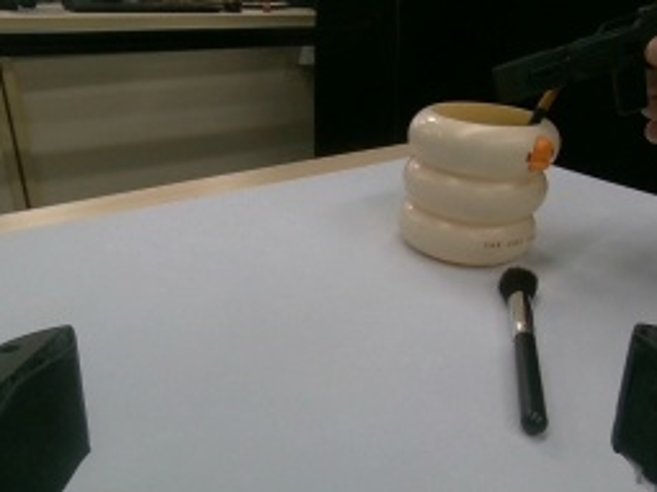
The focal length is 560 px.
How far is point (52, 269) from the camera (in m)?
0.375
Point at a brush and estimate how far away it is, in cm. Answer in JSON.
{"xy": [521, 349], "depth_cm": 29.7}
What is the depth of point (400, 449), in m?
0.245
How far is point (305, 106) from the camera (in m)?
1.878
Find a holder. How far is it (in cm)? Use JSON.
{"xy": [472, 181], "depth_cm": 37.2}
